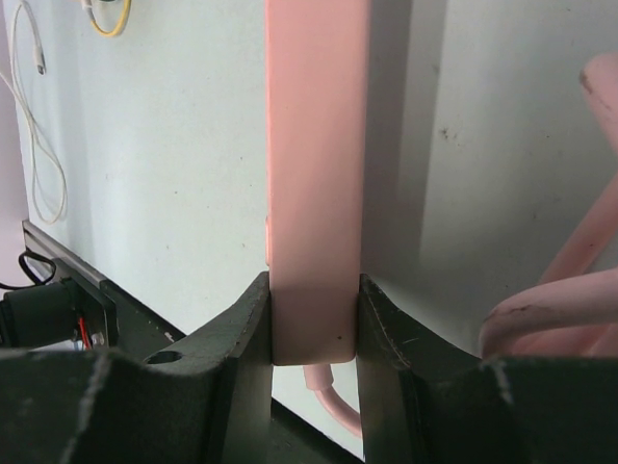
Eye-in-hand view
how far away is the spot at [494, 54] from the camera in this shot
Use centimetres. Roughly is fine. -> 11
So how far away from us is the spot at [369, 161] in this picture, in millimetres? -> 150
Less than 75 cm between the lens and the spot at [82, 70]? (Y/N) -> Y
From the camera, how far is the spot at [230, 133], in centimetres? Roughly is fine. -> 21
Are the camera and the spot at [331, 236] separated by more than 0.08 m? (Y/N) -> Y
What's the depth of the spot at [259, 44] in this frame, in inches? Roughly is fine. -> 7
